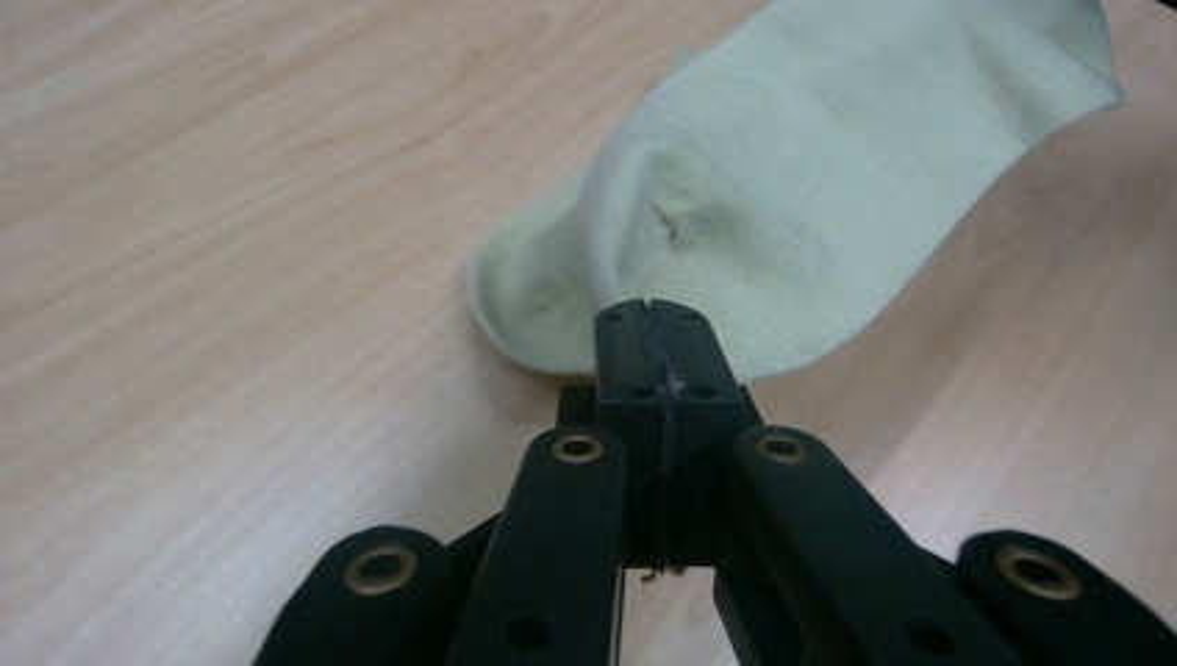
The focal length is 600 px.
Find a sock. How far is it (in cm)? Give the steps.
Location: (817, 167)
Edges: (696, 59), (900, 290)
Size in pixels = √((900 - 696)² + (290 - 59)²) = 308 px
True size ≈ 7.4 cm
Distance from the camera = focal length · true size / size in pixels = 600 · 7.4 / 308 = 14.4 cm
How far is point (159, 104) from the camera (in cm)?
25.2
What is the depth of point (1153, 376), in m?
0.220
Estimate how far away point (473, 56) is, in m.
0.281
